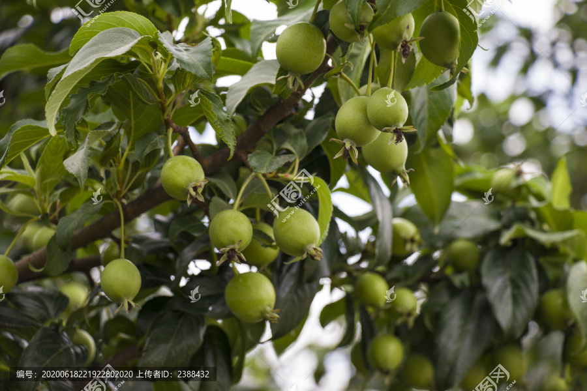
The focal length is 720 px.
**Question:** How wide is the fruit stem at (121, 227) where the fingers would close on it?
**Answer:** 2 millimeters

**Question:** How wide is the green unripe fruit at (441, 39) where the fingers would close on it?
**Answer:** 20 millimeters

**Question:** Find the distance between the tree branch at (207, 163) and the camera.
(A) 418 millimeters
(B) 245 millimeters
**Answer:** (A) 418 millimeters

